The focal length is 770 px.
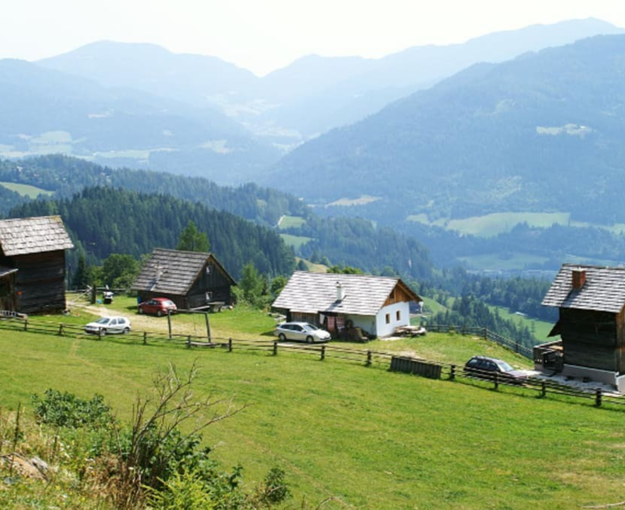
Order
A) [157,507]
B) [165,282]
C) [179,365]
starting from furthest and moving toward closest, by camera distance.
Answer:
[165,282], [179,365], [157,507]

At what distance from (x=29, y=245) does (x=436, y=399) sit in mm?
35284

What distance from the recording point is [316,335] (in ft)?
188

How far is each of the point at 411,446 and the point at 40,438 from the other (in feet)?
48.9

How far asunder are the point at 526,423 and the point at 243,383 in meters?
13.2

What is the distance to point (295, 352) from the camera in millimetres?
49188

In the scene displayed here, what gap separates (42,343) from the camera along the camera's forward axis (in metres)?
45.1

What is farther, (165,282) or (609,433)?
(165,282)

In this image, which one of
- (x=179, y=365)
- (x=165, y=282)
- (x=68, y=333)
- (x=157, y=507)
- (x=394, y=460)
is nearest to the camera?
(x=157, y=507)

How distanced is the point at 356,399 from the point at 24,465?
21.9 metres

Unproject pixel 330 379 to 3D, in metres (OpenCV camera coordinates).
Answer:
(0.97, 6.55, 40.53)

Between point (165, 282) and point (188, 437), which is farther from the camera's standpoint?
point (165, 282)

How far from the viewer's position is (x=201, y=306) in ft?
237

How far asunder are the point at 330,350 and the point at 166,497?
3387 centimetres

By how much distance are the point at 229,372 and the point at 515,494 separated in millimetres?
18937

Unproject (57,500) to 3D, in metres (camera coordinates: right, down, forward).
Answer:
(-4.69, 4.51, 14.18)

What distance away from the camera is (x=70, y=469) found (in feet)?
55.6

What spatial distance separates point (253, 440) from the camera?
1093 inches

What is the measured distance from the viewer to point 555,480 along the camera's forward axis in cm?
2603

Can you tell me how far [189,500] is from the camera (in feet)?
50.4

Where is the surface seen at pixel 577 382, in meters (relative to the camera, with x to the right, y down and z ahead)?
(17.15, 8.23, 49.84)

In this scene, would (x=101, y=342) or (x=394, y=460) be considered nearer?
(x=394, y=460)

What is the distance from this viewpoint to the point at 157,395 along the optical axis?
31531 millimetres
